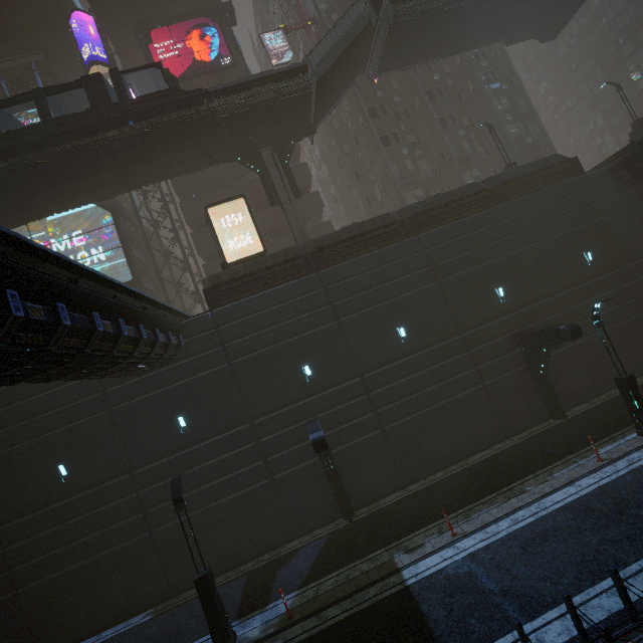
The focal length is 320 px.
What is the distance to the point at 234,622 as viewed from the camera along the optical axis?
38.1 feet

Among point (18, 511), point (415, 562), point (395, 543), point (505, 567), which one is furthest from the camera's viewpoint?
point (18, 511)

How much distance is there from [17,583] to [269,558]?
11.1 meters

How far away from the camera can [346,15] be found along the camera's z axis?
68.0 feet

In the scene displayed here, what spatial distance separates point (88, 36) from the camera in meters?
35.0

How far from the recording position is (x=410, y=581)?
10.3 meters

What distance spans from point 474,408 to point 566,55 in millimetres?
71954

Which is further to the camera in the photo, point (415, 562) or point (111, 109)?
point (111, 109)

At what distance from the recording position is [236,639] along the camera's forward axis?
10.7 meters

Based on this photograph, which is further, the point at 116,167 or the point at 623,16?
the point at 623,16

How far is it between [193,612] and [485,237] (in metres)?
22.7

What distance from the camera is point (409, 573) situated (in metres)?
10.7

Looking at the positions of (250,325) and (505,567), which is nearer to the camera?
(505,567)

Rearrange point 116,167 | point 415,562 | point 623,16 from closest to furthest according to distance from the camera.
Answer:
point 415,562, point 116,167, point 623,16

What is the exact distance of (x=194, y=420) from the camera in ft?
52.2

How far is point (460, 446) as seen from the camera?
55.1 ft

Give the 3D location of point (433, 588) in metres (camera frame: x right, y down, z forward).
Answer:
(3.39, 8.06, 9.72)

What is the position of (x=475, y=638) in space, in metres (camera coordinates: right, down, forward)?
(3.76, 7.73, 7.84)

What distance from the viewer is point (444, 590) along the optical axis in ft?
31.2

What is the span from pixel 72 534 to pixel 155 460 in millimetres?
4451

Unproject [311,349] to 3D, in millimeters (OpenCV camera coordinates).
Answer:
(-500, 1448, 16844)

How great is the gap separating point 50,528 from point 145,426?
5.86 meters

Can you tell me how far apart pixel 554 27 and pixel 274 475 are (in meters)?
40.0
